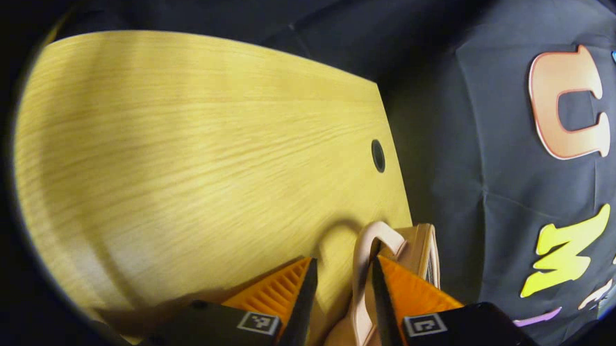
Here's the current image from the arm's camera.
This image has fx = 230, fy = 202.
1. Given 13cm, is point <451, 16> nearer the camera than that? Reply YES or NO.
NO
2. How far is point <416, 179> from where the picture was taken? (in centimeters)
40.0cm, roughly.
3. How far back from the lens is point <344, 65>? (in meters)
Roughly 0.392m.
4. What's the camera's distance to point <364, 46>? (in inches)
Around 13.6in.
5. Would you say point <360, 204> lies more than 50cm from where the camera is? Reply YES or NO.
NO
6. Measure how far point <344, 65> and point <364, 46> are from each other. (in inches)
They're about 2.5in apart.
